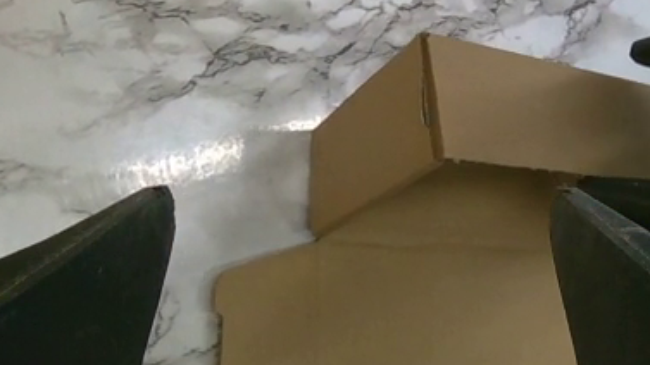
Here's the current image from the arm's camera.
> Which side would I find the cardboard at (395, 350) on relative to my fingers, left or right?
right
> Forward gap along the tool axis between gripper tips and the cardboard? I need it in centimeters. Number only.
3.5
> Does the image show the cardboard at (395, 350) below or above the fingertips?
below
